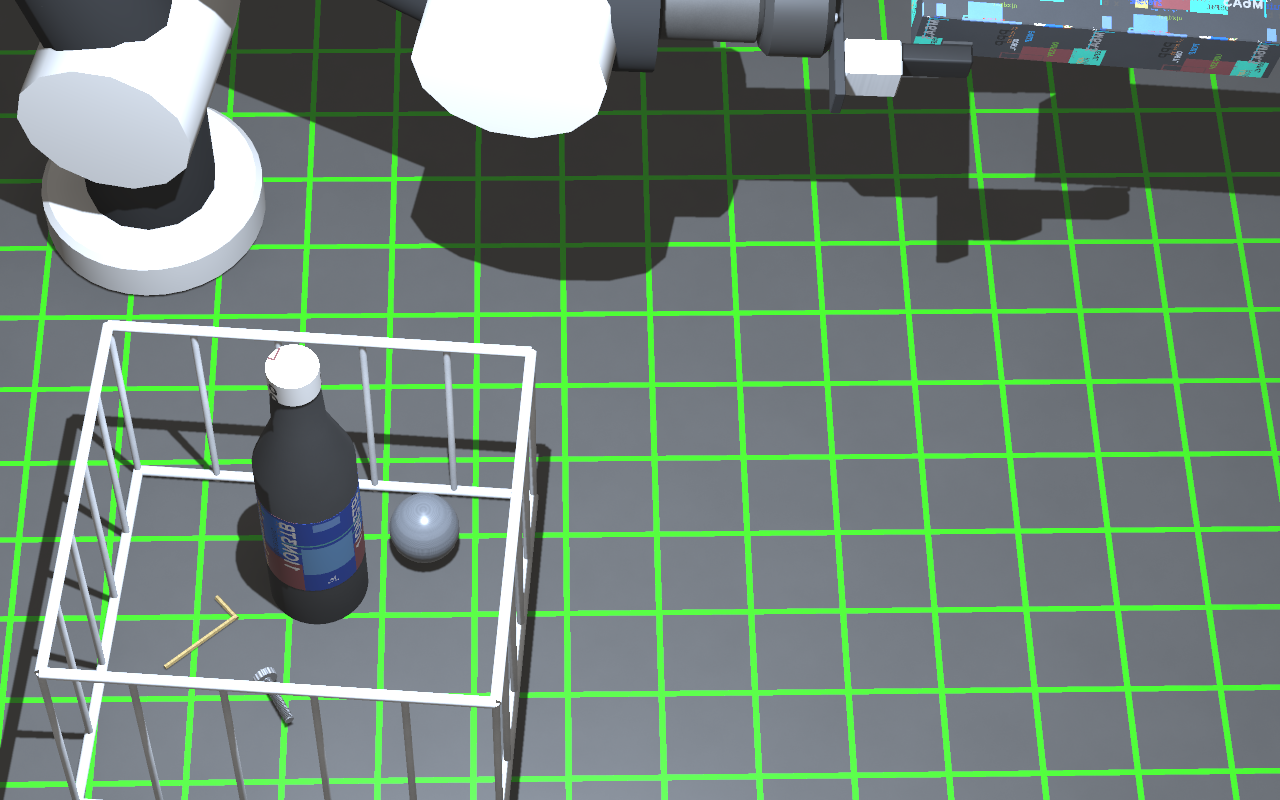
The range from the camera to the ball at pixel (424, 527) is 1.89 metres.
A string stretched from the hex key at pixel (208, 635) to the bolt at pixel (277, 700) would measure 0.07 metres.
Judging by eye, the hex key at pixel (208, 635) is 1.89 metres from the camera.
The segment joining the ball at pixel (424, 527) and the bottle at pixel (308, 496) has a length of 0.13 metres.
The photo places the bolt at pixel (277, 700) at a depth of 1.85 metres.
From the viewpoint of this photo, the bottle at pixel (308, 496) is 1.78 metres away.
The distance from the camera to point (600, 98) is 1.72 metres.
